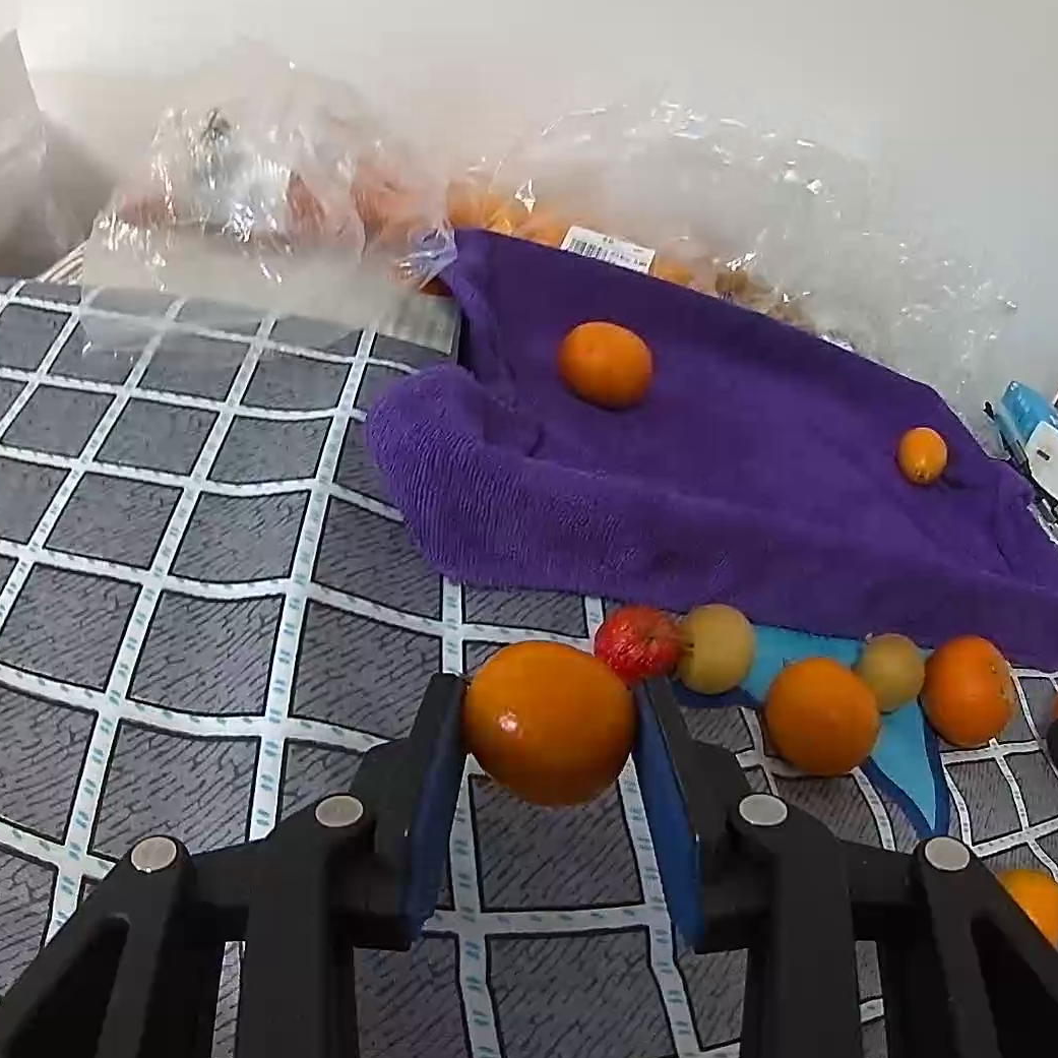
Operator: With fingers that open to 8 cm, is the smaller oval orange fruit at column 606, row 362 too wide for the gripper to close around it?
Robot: no
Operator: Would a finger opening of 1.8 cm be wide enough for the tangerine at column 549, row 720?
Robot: no
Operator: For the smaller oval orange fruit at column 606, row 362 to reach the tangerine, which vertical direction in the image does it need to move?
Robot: down
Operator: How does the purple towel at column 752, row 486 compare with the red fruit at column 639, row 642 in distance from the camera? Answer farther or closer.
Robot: farther
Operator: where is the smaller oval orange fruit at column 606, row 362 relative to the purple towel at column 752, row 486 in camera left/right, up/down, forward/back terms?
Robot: 6.2 cm left, then 4.9 cm up, then 0.7 cm back
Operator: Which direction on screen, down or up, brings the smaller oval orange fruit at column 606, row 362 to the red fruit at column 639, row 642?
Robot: down
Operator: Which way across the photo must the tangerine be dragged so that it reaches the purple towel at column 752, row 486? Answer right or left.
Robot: right
